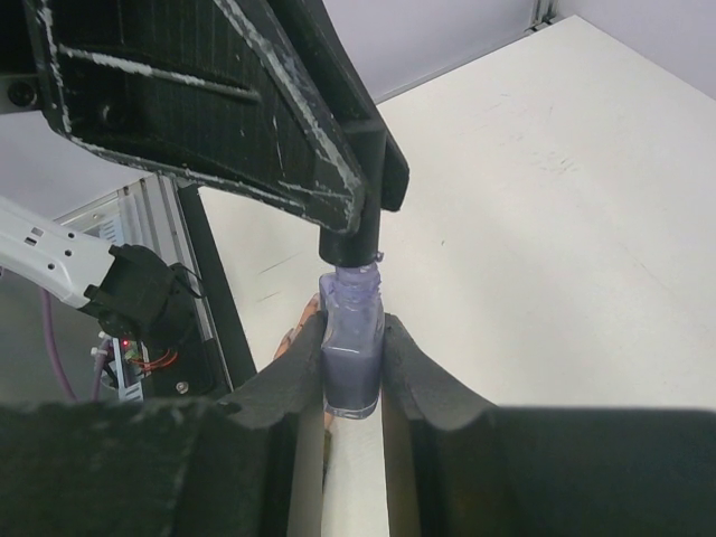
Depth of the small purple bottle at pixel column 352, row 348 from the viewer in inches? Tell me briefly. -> Roughly 4.6 in.
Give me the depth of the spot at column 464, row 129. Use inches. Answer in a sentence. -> The spot at column 464, row 129 sits about 25.5 in away.
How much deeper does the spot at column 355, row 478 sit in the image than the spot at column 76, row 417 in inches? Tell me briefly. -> Around 15.6 in deeper.
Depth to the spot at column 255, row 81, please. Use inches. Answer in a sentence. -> It's 3.7 in away.
